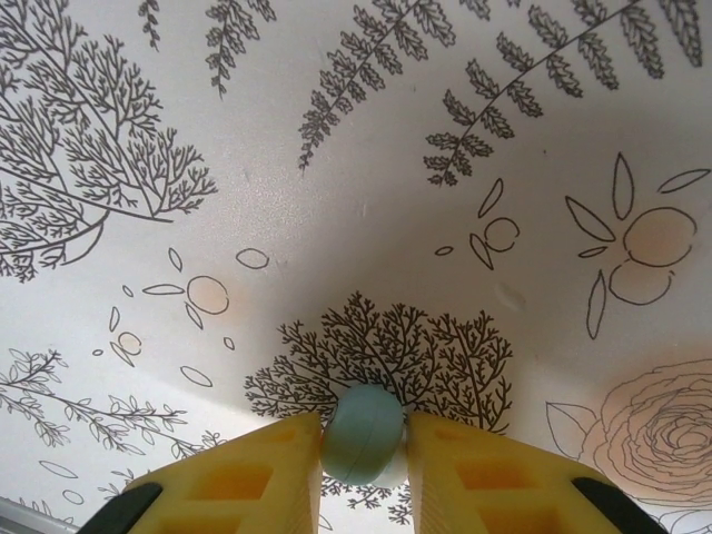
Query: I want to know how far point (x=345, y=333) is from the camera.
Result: approximately 87 millimetres
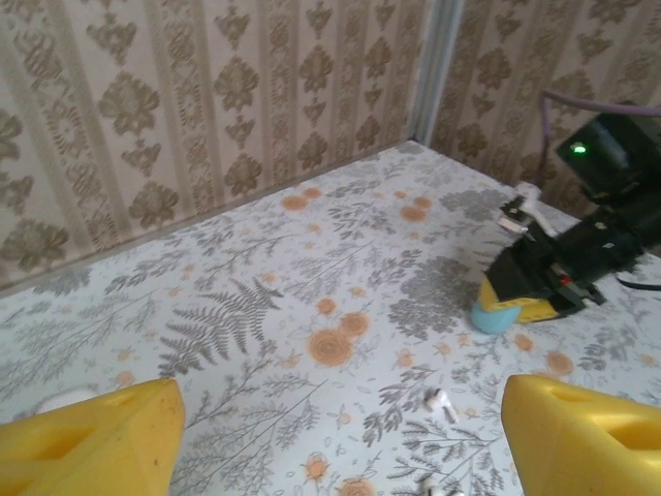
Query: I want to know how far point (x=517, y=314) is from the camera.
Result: approximately 434 millimetres
